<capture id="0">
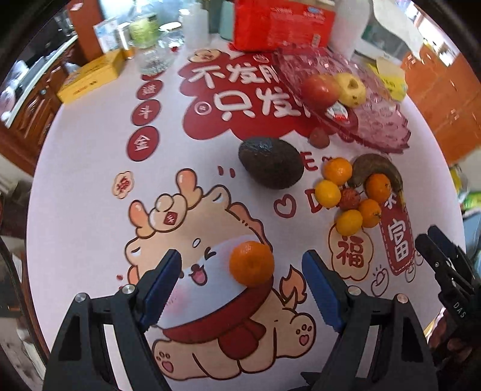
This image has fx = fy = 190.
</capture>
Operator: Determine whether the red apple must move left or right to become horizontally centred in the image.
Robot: left
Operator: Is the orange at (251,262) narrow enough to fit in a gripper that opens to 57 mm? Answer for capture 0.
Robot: yes
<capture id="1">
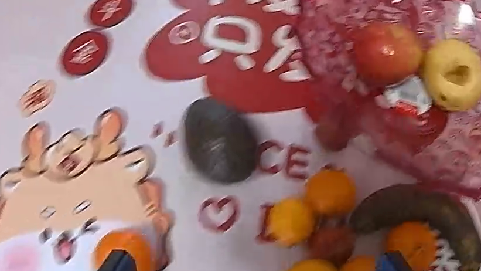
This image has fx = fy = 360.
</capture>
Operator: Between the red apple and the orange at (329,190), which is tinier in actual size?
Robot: the orange
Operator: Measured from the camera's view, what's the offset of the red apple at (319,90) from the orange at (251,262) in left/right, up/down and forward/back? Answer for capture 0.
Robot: right: 114 mm, up: 230 mm and forward: 64 mm
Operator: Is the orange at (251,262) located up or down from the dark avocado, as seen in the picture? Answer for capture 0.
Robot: down
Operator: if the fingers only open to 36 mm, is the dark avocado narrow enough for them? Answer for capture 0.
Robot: no
